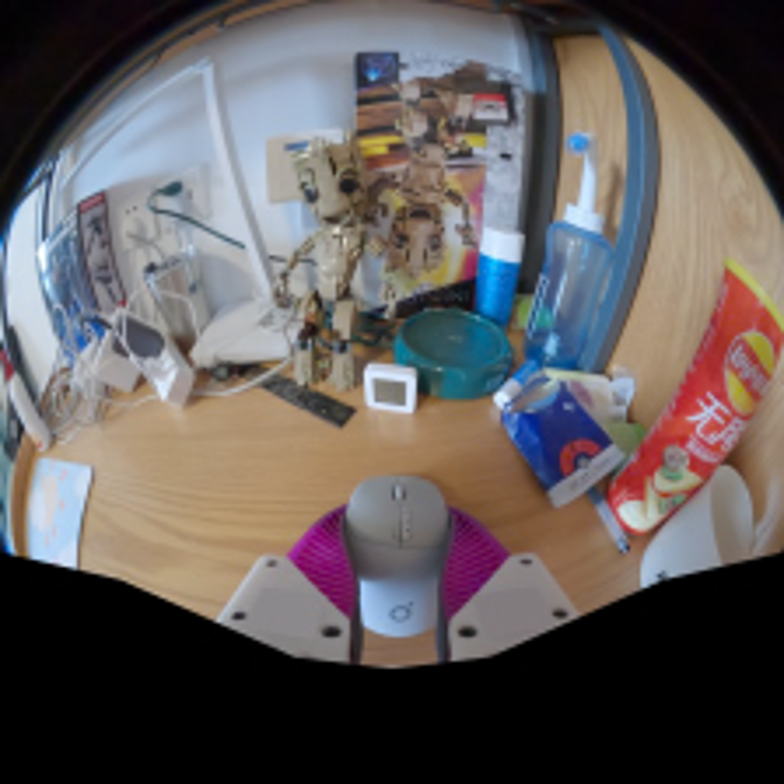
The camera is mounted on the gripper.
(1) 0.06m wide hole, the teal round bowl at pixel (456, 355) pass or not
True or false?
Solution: False.
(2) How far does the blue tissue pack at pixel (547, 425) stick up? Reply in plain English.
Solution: It stands 0.031m high.
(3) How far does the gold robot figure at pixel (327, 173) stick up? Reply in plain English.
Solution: I'd say 0.216m.
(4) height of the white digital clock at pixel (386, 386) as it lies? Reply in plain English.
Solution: It stands 0.044m high.
